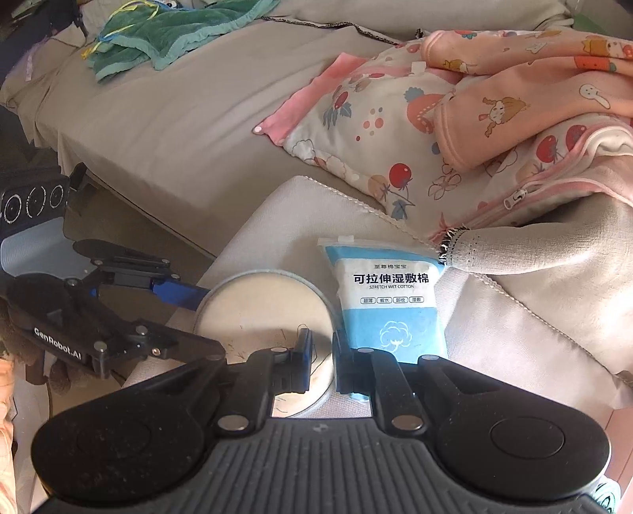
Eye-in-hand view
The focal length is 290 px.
Is the spot at [160, 164] nearer than 800 millimeters to the camera or not? Reply YES or NO. YES.
Estimate the true distance between the spot at [160, 164] and the spot at [522, 122]. Around 479 millimeters.
Which is closer: the spot at [522, 122], the spot at [423, 205]? The spot at [522, 122].
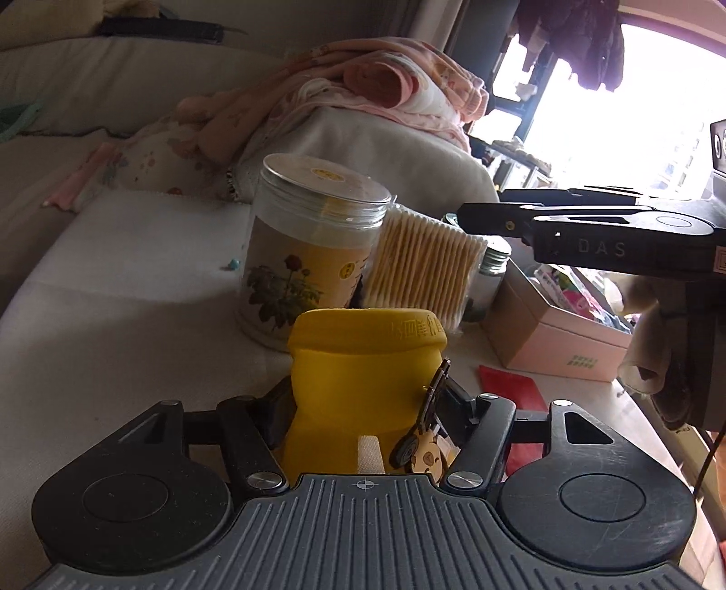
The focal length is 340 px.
Is the spot at [569, 116] nearer than 4000 millimeters to the camera or not? Reply YES or NO. YES.
Estimate the true distance between the spot at [609, 162] and the spot at [393, 62]. Around 2341 millimeters.
Which is closer: the spot at [393, 62], the spot at [609, 162]? The spot at [393, 62].
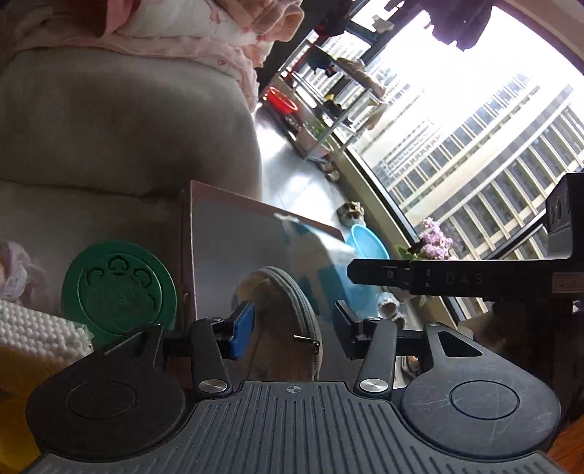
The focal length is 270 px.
Is the spot at [207, 458] nearer than 60 millimeters to the camera or not? Reply YES or NO. YES.
Estimate the true distance between the spot at [183, 272] and the spot at [367, 19]. Around 2991 millimeters.
Which is closer: the spot at [183, 272], the spot at [503, 150]? The spot at [183, 272].
